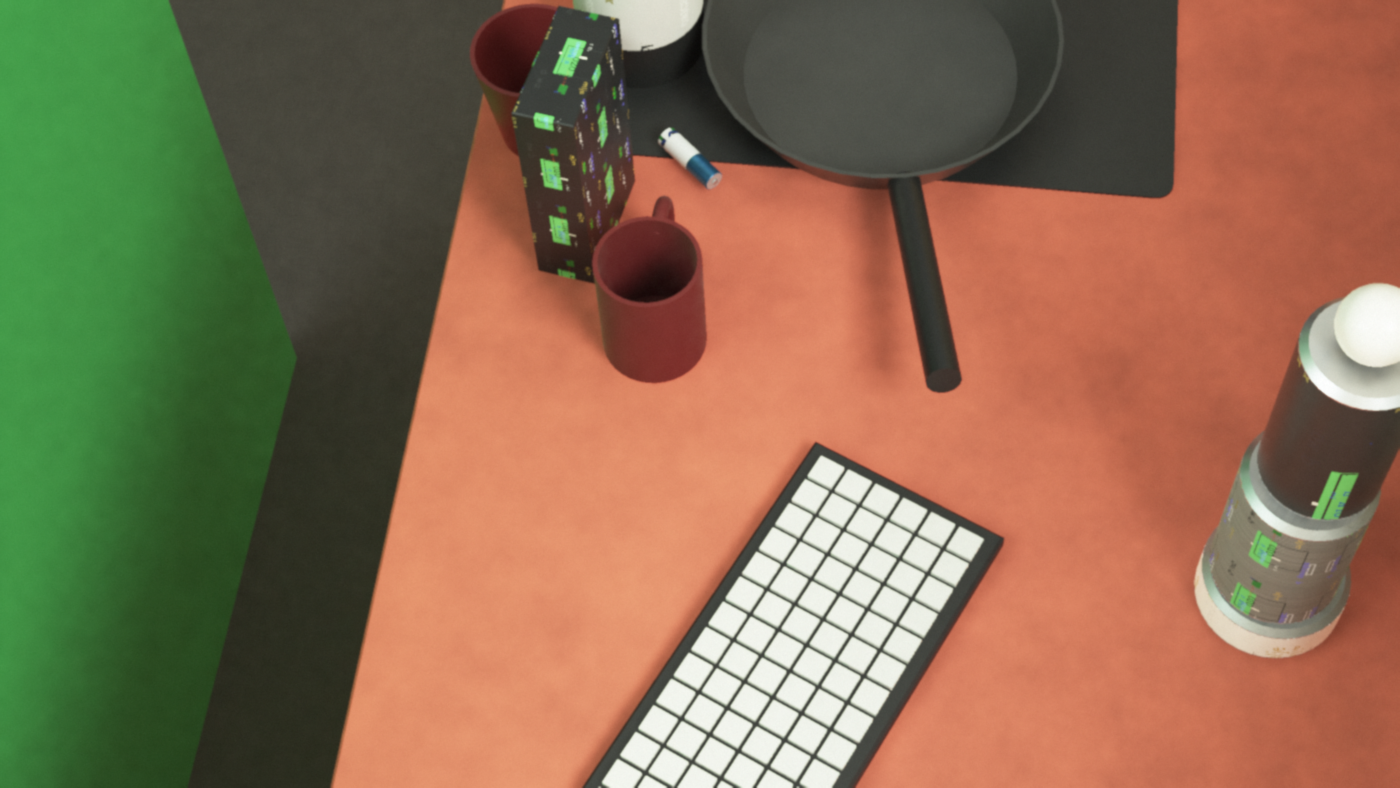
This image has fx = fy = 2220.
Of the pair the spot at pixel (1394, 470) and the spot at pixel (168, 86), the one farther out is the spot at pixel (168, 86).
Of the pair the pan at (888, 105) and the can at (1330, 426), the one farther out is the pan.
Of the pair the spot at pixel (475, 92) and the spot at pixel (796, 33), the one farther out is the spot at pixel (475, 92).
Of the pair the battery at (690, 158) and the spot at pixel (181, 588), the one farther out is the spot at pixel (181, 588).
